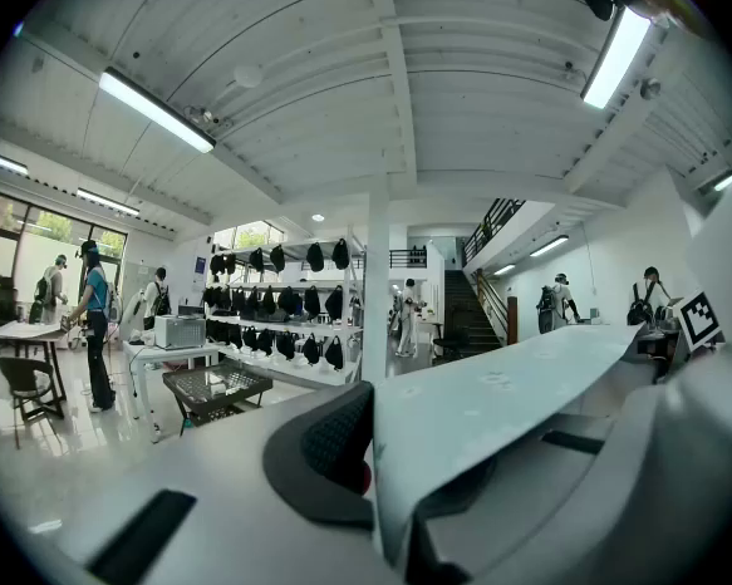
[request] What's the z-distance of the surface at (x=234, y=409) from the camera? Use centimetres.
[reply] Approx. 123.5 centimetres.
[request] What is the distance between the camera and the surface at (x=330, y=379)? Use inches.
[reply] Approx. 60.4 inches.
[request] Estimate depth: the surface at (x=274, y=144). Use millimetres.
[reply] Approx. 1585 millimetres.
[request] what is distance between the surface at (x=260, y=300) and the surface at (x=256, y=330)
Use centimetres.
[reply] Approx. 31.7 centimetres.
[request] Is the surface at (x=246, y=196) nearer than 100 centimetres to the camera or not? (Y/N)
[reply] N.
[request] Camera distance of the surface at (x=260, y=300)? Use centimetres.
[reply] Approx. 181.7 centimetres.
